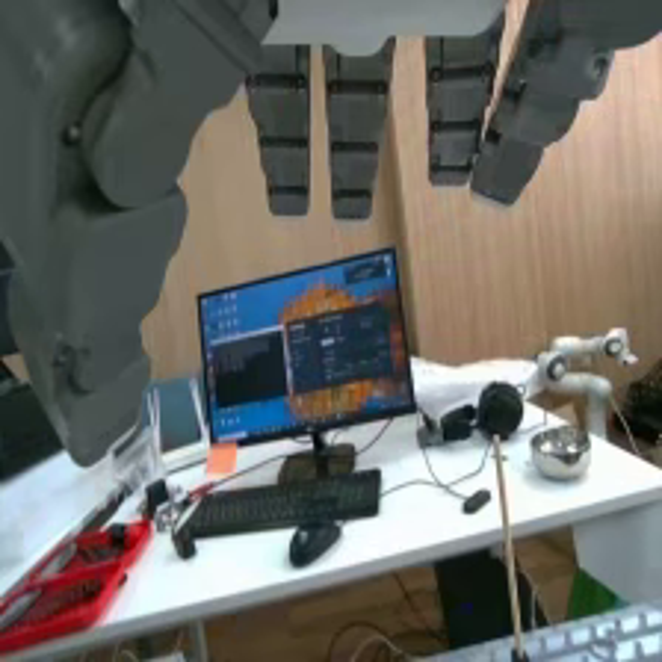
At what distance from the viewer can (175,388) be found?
2544 mm

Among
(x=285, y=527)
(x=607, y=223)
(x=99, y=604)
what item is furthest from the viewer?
(x=607, y=223)

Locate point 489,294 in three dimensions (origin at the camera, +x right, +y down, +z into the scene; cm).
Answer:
(98.6, -17.1, 259.4)

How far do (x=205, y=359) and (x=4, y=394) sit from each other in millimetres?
487

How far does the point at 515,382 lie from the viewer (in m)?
1.10

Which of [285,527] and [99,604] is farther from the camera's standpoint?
[285,527]

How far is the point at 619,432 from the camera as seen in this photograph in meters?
2.68

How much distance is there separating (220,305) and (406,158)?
1.79 metres

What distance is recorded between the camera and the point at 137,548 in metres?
0.83

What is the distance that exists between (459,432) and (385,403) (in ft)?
0.63

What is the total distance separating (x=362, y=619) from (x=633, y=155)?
2.77 m

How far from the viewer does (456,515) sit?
74.1 cm

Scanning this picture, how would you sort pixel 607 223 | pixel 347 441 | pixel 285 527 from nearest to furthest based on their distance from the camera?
1. pixel 285 527
2. pixel 347 441
3. pixel 607 223

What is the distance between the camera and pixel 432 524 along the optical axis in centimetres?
73.4

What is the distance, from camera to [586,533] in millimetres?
736

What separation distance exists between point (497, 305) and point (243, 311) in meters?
1.99

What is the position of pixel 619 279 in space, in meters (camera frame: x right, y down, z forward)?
(1.907, -0.254, 2.699)

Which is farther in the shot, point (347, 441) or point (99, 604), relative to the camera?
point (347, 441)

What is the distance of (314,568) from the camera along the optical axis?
688 millimetres

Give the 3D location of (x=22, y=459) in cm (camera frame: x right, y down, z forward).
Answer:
(-77.9, 24.4, 99.9)

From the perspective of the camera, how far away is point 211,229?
108.15 inches

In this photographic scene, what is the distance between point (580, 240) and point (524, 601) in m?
2.29

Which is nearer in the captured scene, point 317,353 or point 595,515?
point 595,515
